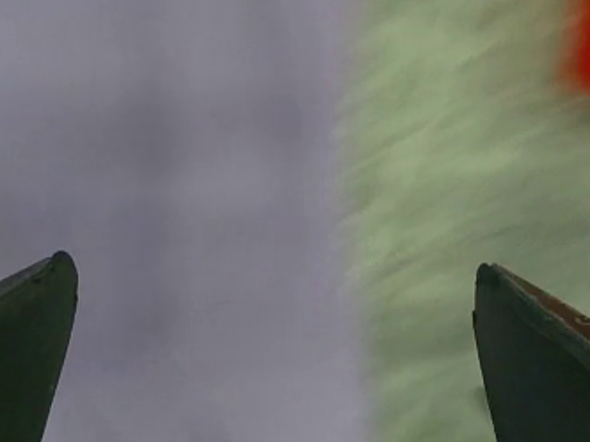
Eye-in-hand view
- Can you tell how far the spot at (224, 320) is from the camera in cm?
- ~33.5 cm
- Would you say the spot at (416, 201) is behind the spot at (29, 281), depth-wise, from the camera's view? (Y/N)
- Y
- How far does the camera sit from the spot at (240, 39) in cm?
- ~31.3 cm
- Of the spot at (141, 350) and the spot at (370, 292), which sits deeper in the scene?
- The spot at (370, 292)
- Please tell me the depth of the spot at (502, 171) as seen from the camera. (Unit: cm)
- ~42.9 cm
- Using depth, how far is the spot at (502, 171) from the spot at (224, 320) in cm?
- ~20.3 cm
